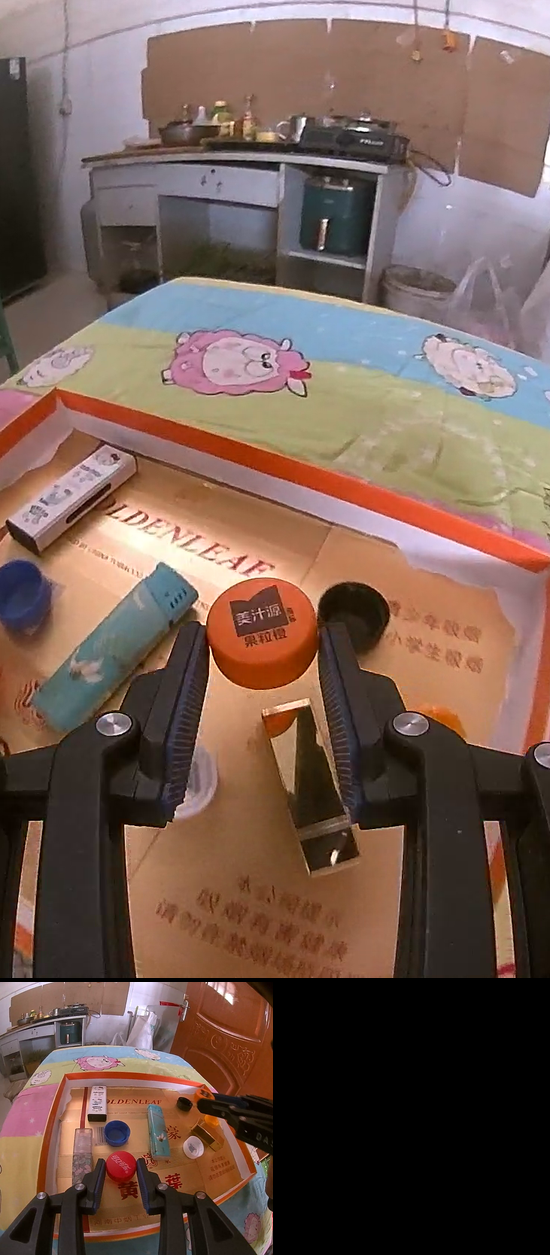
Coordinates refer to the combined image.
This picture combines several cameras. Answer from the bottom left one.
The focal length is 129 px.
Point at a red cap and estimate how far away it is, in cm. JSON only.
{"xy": [121, 1166], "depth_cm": 11.5}
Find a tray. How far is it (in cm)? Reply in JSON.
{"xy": [47, 1129], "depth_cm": 12.6}
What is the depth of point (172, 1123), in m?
0.187
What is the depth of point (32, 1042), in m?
1.158
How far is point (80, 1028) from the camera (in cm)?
112.1
